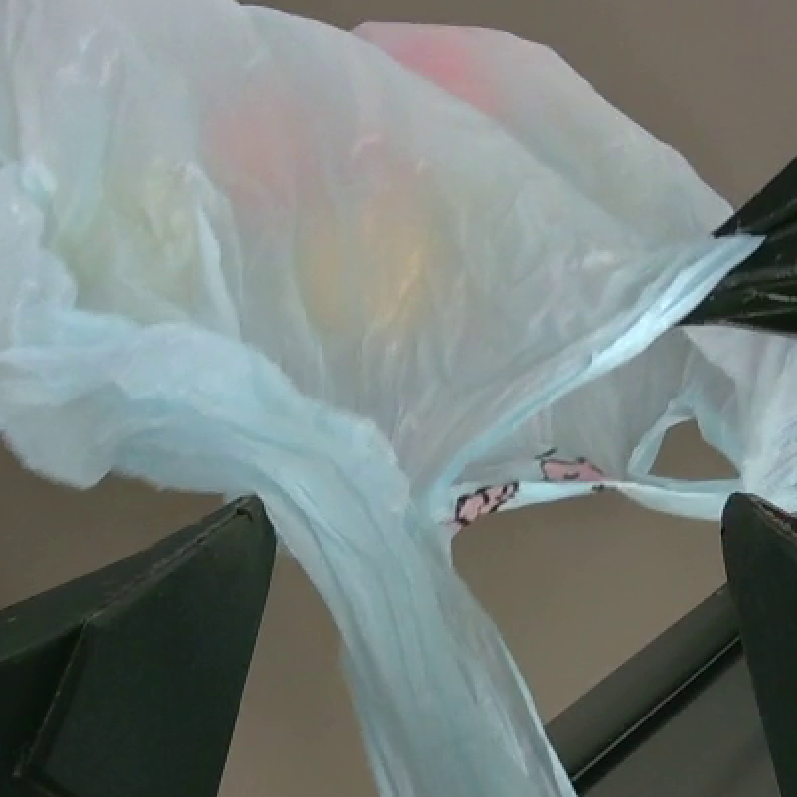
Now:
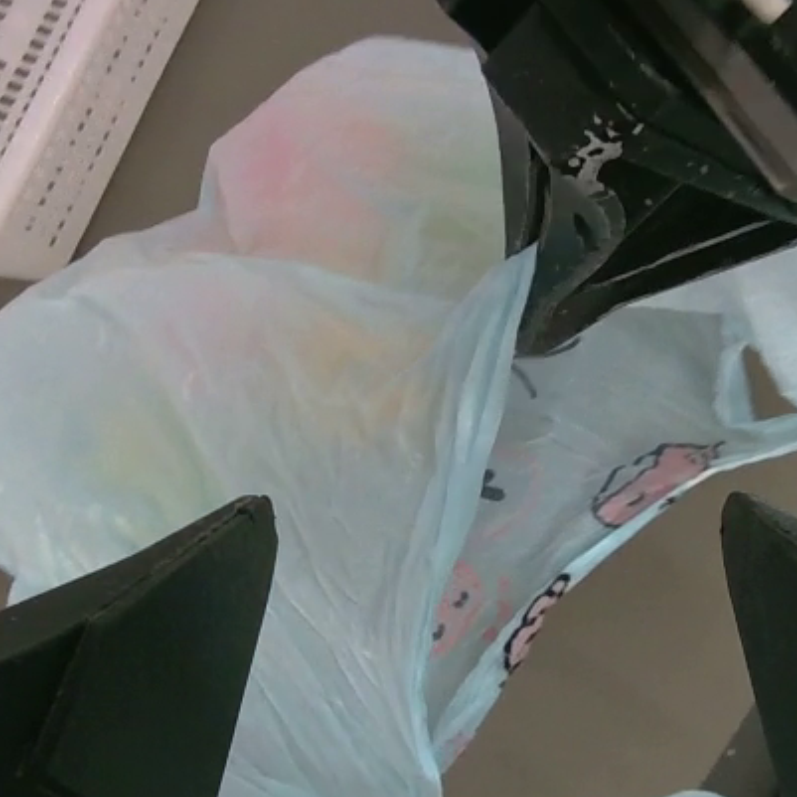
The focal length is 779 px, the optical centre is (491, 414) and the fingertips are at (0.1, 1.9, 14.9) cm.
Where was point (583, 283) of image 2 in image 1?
[761, 282]
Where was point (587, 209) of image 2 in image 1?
out of view
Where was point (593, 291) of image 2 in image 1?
[744, 295]
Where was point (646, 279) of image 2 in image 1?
[771, 312]
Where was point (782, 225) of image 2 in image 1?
out of view
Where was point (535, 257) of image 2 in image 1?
[761, 242]
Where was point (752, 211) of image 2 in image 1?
out of view
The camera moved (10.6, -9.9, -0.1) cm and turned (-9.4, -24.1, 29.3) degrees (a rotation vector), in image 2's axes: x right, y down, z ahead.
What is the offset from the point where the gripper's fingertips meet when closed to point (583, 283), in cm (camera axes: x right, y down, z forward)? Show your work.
Same point in image 1: (761, 282)
Lens distortion: small
With the camera's turn undone = (761, 282) rotated by (9.4, 24.1, -29.3) degrees = (1052, -165)
Shift in x = 1052 - 583 = 469 px
Pixels from centre = 1052 - 491 = 561 px
Depth = (focal length * move right - pixels from centre * move ahead) / shift = (779 * 10.6 - 561 * (-0.1)) / 469 = (8257.4 - (-56.1)) / 469 = 8313.5 / 469 = 17.7 cm
Right of the camera = (x - centre x) * depth / focal length = (583 - 491) * 17.7 / 779 = 2.1 cm
Down from the camera = (y - centre y) * depth / focal length = (283 - 414) * 17.7 / 779 = -3.0 cm
Offset = (right, down, depth) - fingertips = (2.1, -3.0, 17.7) - (0.1, 1.9, 14.9) = (2.0, -4.9, 2.8) cm
Between the fingers? no
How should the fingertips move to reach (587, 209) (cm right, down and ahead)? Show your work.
Same point in image 1: out of view, so can't triangulate
Estimated depth ~ 13.5 cm
Right of the camera = (x - centre x) * depth / focal length = (587 - 491) * 13.5 / 779 = 1.7 cm
Down from the camera = (y - centre y) * depth / focal length = (209 - 414) * 13.5 / 779 = -3.6 cm
Offset = (right, down, depth) - fingertips = (1.7, -3.6, 13.5) - (0.1, 1.9, 14.9) = (1.6, -5.5, -1.4) cm
Between the fingers? no
